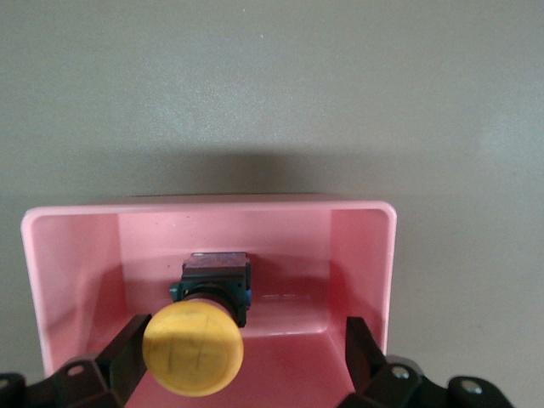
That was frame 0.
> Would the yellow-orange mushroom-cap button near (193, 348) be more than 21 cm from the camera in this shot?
no
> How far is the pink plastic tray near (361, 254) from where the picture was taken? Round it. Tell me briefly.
I'd estimate 17 cm.
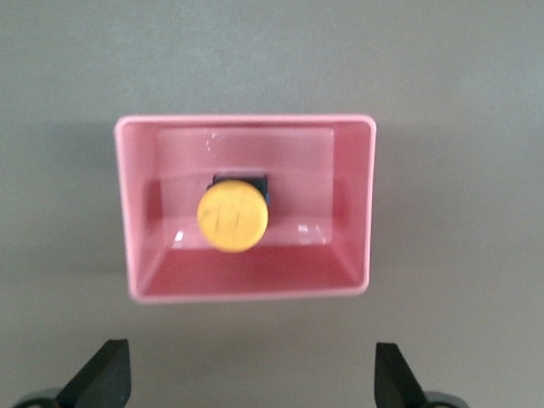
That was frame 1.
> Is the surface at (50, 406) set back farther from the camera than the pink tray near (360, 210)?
no
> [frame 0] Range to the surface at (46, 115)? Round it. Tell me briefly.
The depth is 18 cm.
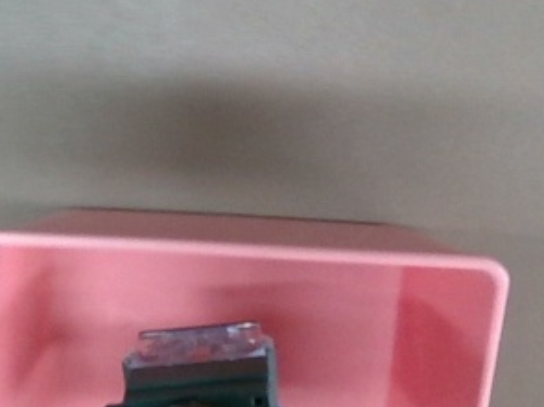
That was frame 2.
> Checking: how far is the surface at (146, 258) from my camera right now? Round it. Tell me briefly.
25 cm.
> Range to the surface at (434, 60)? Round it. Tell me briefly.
Depth: 25 cm.
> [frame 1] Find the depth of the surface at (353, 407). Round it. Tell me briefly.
Maybe 36 cm.
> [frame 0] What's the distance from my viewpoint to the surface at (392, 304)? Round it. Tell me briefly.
I'd say 22 cm.
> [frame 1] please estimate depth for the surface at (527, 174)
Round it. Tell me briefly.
The depth is 32 cm.
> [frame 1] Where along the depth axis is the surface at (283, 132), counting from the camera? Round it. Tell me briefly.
30 cm, roughly.
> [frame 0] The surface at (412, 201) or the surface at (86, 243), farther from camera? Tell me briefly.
The surface at (412, 201), by depth.
